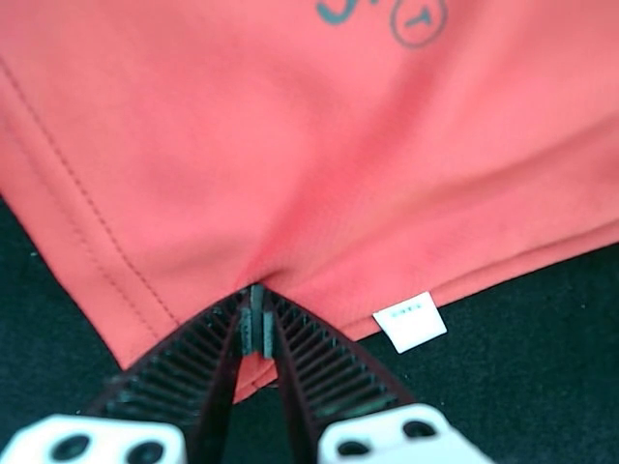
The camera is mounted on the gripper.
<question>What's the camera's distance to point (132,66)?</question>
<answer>Close to 4.4 in.</answer>
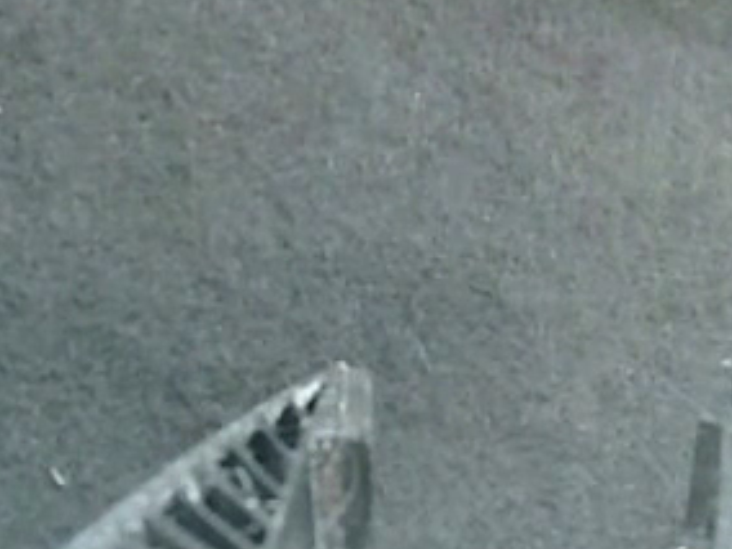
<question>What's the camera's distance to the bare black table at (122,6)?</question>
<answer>Close to 6.6 in.</answer>
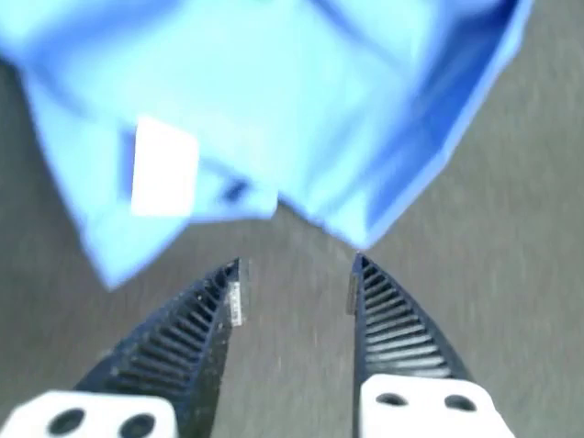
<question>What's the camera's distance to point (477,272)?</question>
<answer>Close to 5.3 in.</answer>
